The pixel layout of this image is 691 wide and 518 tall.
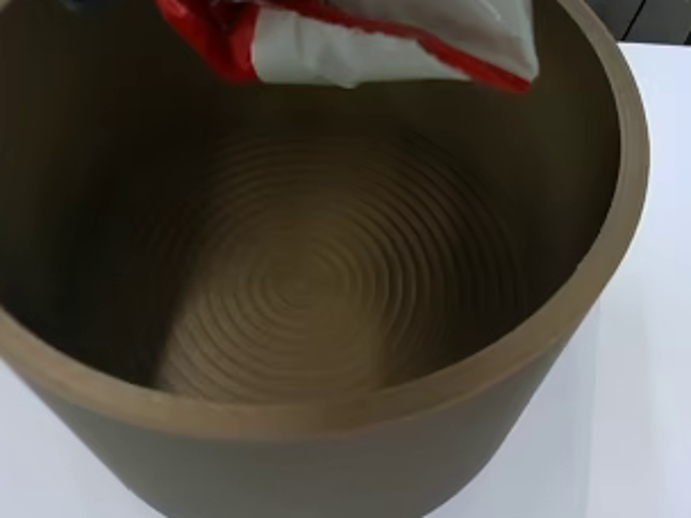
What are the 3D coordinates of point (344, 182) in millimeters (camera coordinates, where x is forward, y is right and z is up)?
(354, -1, 39)

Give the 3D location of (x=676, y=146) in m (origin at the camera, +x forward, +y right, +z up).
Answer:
(0.413, 0.197, 0.067)

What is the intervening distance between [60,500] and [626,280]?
0.967 feet

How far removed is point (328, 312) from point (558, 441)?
123 millimetres

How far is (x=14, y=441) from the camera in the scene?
31.9 centimetres

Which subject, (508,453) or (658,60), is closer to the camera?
(508,453)

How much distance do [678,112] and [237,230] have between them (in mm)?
281

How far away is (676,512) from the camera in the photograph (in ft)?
1.002

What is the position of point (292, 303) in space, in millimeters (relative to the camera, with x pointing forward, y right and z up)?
(342, -27, -22)

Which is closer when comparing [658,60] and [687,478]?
[687,478]

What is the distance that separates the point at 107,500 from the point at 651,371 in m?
0.261

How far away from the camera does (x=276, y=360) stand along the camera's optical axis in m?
0.329

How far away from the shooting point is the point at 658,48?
458 millimetres

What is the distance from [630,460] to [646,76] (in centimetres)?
25.2

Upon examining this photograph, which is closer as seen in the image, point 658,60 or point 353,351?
point 353,351

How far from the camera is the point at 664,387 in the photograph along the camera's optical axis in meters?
0.335

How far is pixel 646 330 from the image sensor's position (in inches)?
13.81

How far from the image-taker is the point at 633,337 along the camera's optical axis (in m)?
0.348

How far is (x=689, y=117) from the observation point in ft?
1.397

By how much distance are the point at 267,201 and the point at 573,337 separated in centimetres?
17.0

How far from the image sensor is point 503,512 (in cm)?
30.5
